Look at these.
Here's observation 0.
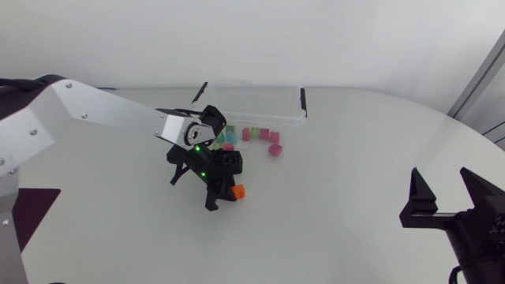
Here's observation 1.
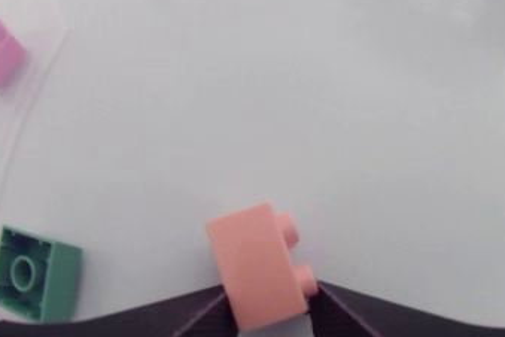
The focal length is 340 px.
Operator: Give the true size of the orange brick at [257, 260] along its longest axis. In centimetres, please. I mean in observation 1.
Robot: about 3.2 centimeters
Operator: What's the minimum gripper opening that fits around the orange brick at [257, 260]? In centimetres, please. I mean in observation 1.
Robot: about 2.0 centimeters
